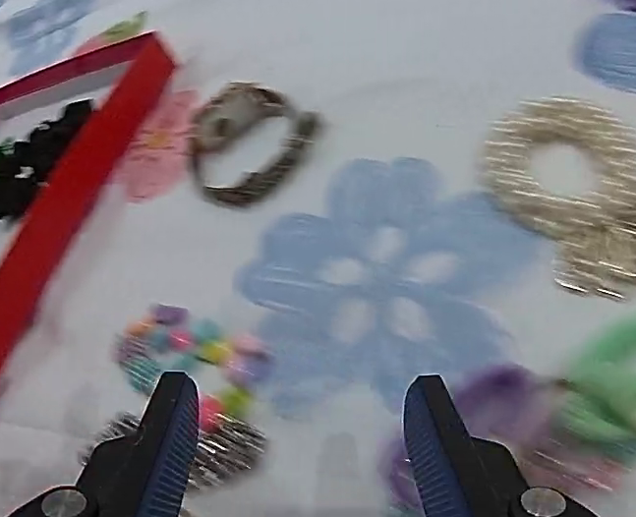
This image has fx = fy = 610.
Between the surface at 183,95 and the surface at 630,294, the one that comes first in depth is the surface at 630,294.
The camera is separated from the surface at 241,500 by 17.8 cm.
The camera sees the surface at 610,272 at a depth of 17.9 cm.
